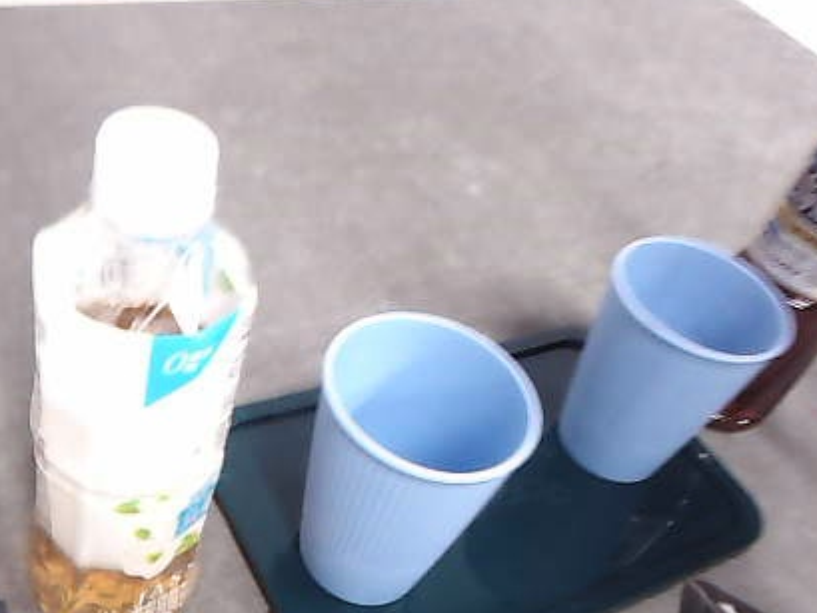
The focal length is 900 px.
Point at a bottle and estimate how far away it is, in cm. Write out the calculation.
Pixel: (142, 282)
Endpoints: (36, 373), (237, 375)
Size in pixels = √((237 - 36)² + (375 - 373)²) = 201 px
True size ≈ 5.8 cm
Depth = focal length · true size / size in pixels = 900 · 5.8 / 201 = 26.0 cm
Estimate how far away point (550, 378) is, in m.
0.522
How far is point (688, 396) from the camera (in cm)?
41.6
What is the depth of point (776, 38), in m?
0.967
